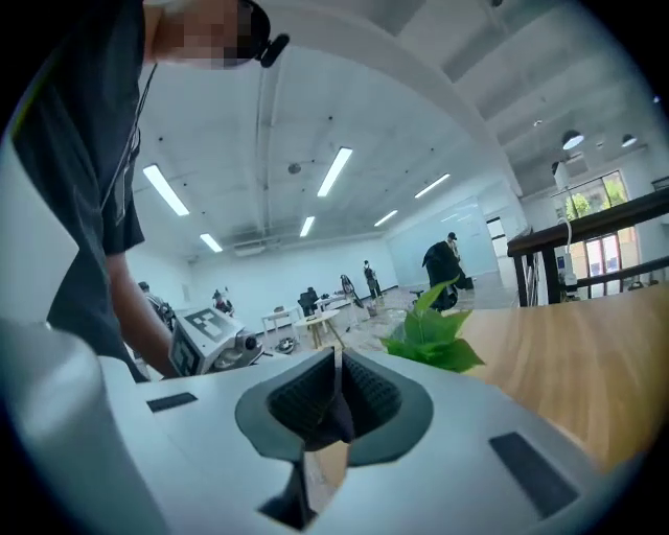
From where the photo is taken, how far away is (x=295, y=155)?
252.6 cm

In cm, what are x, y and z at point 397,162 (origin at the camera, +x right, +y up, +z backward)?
(153.9, 277.5, -349.0)

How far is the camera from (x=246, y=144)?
1.81 metres

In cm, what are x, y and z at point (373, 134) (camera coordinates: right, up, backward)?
(68.8, 264.2, -248.3)

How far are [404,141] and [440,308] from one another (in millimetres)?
3496

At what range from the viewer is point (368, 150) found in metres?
2.93

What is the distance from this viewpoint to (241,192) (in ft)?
9.16

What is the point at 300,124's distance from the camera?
6.333ft

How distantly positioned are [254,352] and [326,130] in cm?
319.6

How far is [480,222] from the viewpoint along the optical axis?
11.527ft

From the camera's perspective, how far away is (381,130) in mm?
2395

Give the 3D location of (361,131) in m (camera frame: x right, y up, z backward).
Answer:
(0.419, 2.561, -2.349)

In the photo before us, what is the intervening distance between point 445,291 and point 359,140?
121.15 inches

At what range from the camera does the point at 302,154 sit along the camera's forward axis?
256.1 centimetres

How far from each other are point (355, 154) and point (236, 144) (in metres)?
2.33

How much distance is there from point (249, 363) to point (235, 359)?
0.02 metres

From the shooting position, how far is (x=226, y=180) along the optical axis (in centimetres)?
231.5

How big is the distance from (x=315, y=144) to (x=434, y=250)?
2.69 metres
